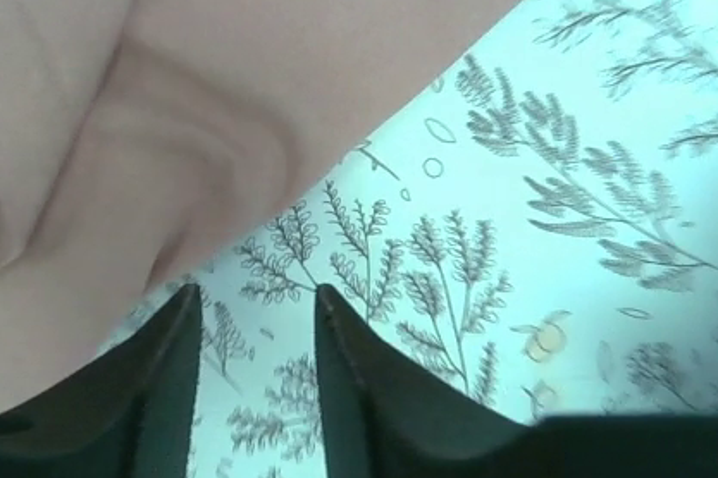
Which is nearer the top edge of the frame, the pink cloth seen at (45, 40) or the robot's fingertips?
the pink cloth seen at (45, 40)
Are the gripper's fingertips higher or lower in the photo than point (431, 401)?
higher
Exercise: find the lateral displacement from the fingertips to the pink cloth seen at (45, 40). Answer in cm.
left 6.0 cm
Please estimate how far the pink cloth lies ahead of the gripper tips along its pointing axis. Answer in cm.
7.8 cm
